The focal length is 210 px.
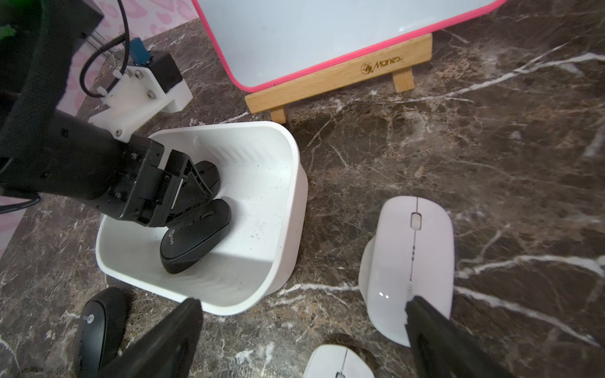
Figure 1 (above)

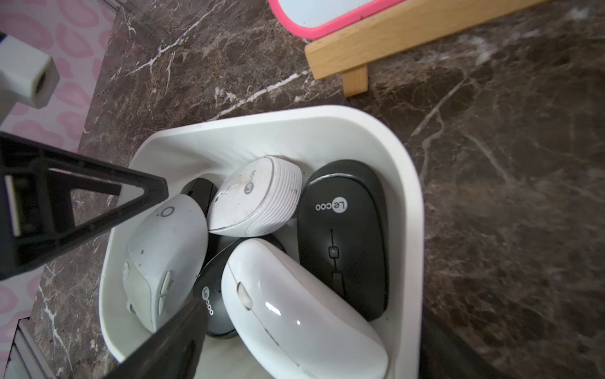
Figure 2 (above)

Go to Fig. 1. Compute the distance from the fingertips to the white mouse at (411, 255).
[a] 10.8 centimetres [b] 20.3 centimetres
a
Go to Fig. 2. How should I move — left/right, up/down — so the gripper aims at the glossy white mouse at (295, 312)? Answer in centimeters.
left: 0.3 centimetres / down: 0.2 centimetres
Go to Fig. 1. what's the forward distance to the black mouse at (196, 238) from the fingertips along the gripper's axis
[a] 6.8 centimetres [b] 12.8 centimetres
b
